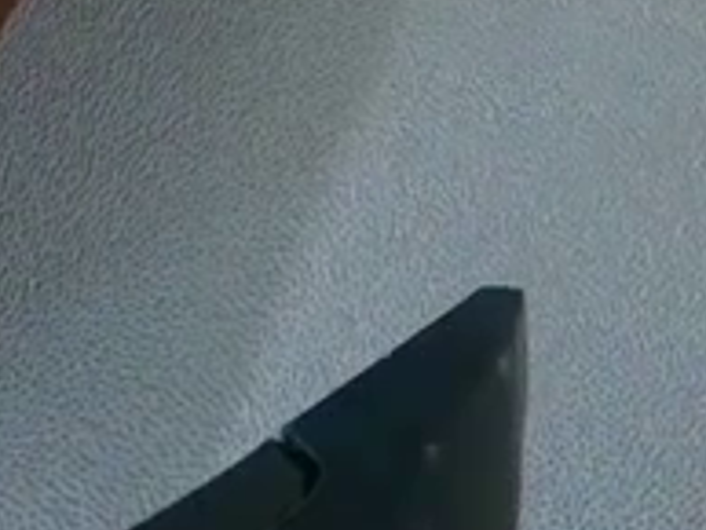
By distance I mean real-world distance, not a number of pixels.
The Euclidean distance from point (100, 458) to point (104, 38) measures 7.8cm.
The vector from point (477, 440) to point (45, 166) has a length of 16.2cm.
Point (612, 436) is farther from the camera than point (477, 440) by 11.8cm.
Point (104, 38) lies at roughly 23.5cm from the camera.
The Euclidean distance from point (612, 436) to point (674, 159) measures 5.2cm.
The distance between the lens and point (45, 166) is 23.0cm.
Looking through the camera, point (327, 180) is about 22.2cm away.
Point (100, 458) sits 21.4cm from the camera.
